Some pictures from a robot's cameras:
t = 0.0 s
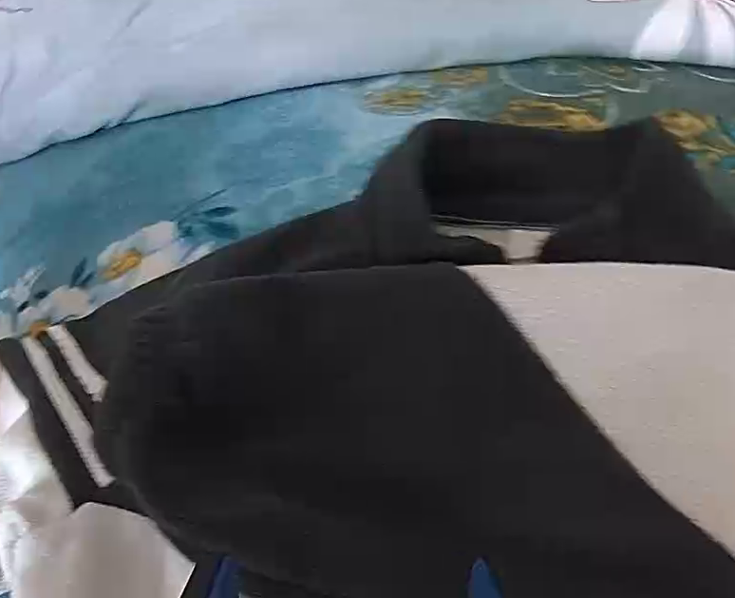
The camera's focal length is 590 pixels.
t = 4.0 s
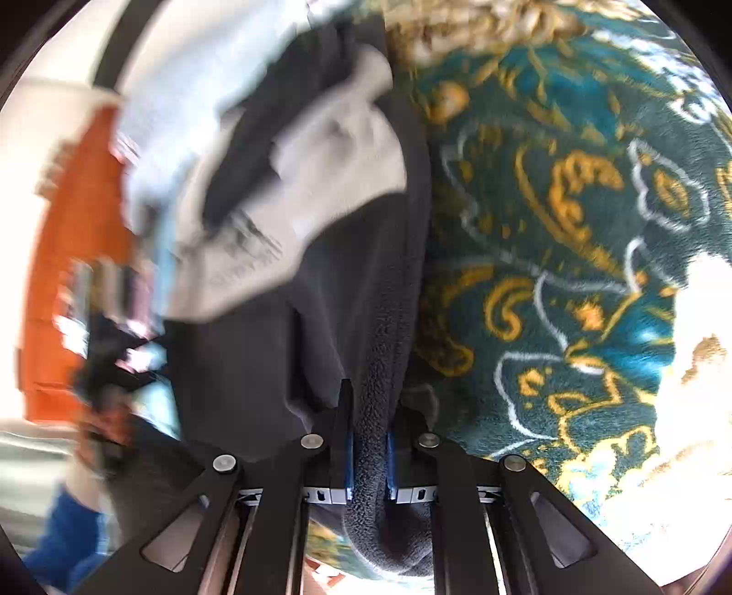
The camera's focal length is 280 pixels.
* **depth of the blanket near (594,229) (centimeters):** 9.0
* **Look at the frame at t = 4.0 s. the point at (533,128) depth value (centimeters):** 10.5
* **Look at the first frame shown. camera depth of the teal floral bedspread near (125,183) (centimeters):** 41.2
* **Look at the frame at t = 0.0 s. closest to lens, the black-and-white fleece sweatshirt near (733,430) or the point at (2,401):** black-and-white fleece sweatshirt near (733,430)
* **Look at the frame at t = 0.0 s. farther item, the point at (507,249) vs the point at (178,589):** point at (507,249)
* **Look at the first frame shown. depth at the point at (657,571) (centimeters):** 13.7
